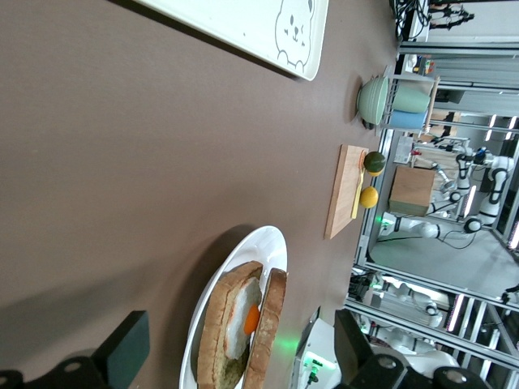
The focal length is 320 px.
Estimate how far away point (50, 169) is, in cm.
16.4
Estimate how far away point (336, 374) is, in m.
0.794
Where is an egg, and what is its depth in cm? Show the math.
Position in the image: (244, 316)
Opposite edges: (233, 358), (253, 278)
Apparent span = √((253 - 233)² + (358 - 278)²) = 82 px
Real span ≈ 8.7 cm
Distance = focal length · real span / apparent span = 320 · 8.7 / 82 = 34.0 cm
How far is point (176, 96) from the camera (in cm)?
23.3
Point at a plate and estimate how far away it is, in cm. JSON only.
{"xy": [263, 246], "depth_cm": 38.9}
